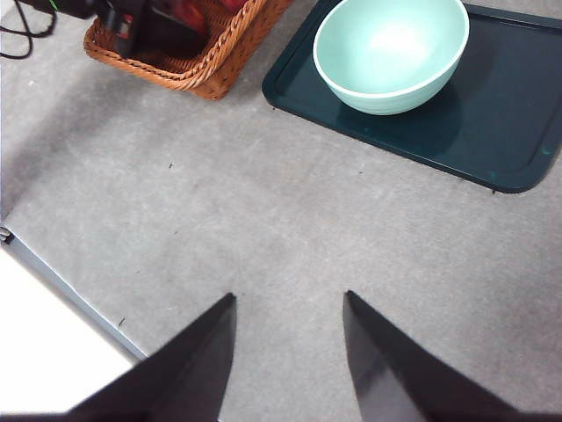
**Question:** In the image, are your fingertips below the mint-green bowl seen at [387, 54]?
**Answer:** yes

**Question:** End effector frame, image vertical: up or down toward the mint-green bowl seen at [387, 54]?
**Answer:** up

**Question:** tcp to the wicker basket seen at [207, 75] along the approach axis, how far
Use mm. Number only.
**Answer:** 285

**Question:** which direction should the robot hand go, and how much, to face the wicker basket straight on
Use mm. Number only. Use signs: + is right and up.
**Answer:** -75, +55

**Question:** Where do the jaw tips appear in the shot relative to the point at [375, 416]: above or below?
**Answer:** above

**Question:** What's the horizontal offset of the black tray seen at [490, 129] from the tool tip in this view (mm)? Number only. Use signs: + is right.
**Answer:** +163

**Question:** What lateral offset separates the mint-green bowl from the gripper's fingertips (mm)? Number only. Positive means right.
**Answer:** +93

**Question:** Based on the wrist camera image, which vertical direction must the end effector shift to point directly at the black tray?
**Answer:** up

